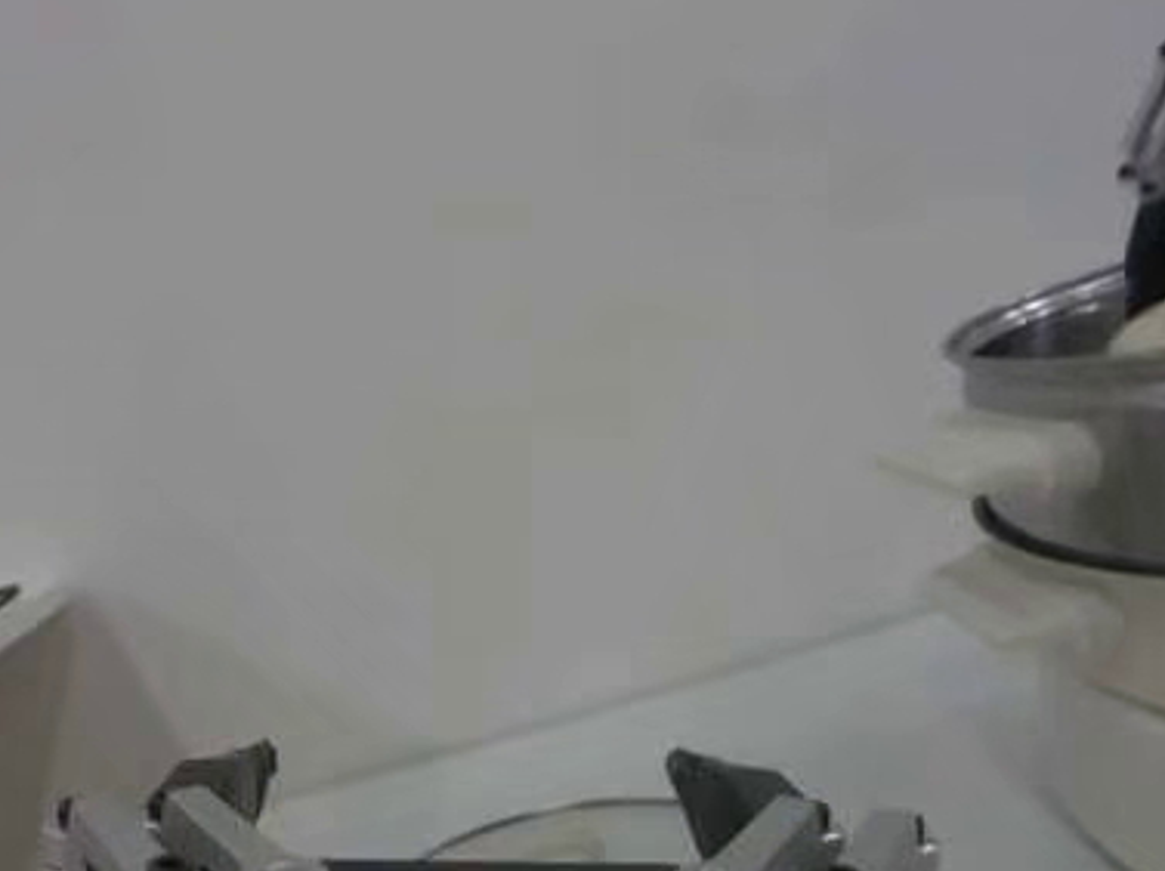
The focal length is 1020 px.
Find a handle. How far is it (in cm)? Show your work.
Pixel: (984, 455)
Opposite edges: (885, 455), (1098, 455)
Span in pixels = 1098 - 885 = 213 px
Real span: about 7.4 cm
Depth = focal length * real span / span in pixels = 1020 * 7.4 / 213 = 35.4 cm
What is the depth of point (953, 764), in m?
0.534
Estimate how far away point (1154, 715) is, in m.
0.358
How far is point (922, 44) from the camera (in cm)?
64.9
